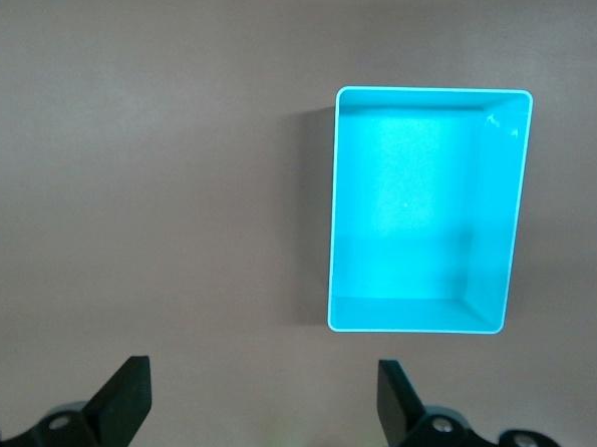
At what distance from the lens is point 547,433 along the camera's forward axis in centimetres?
67.2

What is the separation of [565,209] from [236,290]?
1.734ft

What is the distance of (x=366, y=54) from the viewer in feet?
1.831

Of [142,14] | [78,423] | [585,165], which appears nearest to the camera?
[78,423]

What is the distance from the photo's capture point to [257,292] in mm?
623

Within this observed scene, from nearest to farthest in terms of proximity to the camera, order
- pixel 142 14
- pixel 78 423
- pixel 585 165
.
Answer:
pixel 78 423 → pixel 142 14 → pixel 585 165

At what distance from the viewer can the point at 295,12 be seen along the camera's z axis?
547 millimetres

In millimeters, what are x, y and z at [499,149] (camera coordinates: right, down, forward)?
(280, -103, 544)

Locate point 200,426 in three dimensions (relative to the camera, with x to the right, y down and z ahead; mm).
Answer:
(-172, 355, 669)

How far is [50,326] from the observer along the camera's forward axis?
0.634 m

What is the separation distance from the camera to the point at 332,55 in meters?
0.558

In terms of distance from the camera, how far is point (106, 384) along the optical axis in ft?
0.410

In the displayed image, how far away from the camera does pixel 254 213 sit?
0.600m

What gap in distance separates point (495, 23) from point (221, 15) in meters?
0.389

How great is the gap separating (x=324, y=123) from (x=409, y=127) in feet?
0.415

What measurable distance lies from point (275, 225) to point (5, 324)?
48.2 cm

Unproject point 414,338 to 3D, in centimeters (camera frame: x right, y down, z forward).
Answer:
(19.1, 18.9, 63.9)

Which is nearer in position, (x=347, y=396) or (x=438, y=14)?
(x=438, y=14)

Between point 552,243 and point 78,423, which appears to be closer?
point 78,423

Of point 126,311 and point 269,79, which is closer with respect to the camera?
point 269,79

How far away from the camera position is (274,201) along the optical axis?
597mm

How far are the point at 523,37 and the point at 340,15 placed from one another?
0.263 metres

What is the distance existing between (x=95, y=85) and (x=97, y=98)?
1.9cm
